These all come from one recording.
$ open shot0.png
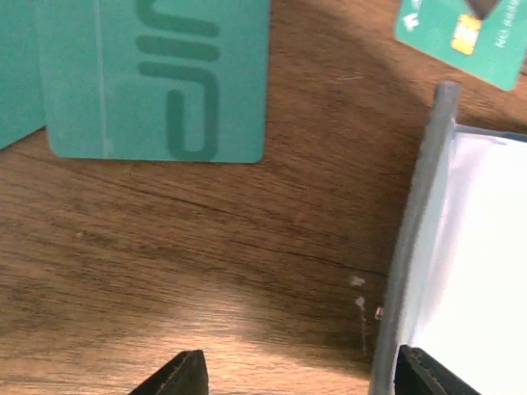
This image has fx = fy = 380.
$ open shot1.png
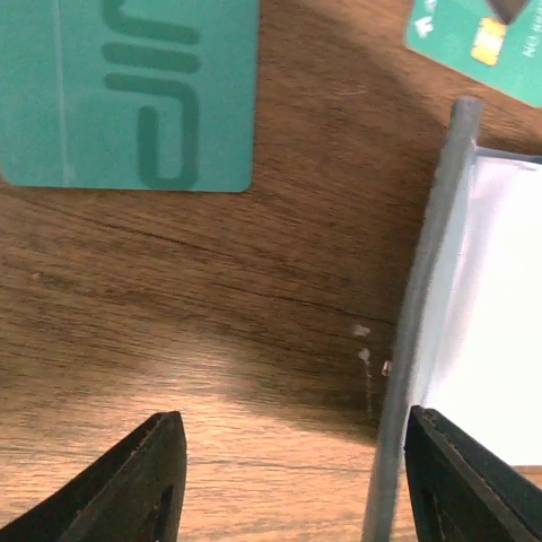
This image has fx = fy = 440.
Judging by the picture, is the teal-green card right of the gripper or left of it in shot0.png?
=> Left
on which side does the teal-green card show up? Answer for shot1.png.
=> Left
